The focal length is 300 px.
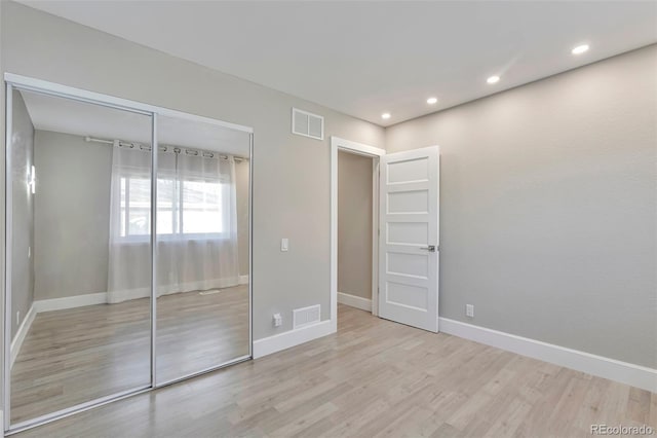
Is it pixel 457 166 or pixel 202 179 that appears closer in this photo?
pixel 202 179

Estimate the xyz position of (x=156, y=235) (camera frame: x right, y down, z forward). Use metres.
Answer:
(-1.44, 0.14, 2.52)

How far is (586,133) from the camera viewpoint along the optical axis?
2732 mm

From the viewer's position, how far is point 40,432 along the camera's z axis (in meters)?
1.91

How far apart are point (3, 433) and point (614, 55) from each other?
5.28 metres

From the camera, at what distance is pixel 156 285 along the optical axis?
2.54m

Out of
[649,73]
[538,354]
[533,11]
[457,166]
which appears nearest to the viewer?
[533,11]

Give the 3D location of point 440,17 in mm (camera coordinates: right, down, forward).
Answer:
(774, -1383, 2072)

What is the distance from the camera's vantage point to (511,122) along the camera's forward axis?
3195mm

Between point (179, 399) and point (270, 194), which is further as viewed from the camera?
point (270, 194)

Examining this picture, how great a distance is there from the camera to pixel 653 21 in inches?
84.0

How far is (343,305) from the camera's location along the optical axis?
16.3 ft

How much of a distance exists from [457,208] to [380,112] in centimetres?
154

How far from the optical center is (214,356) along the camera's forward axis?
285 centimetres

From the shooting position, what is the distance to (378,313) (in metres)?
4.35

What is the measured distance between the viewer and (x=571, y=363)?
278 centimetres

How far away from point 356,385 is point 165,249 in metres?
1.99

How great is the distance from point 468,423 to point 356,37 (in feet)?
9.40

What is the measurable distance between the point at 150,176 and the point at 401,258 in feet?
9.99

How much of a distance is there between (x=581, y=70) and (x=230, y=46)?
10.3 feet

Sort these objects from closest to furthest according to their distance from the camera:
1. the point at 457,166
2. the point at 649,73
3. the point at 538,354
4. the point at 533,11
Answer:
1. the point at 533,11
2. the point at 649,73
3. the point at 538,354
4. the point at 457,166

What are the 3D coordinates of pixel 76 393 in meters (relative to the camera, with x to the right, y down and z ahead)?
(-1.88, 1.30, 2.24)
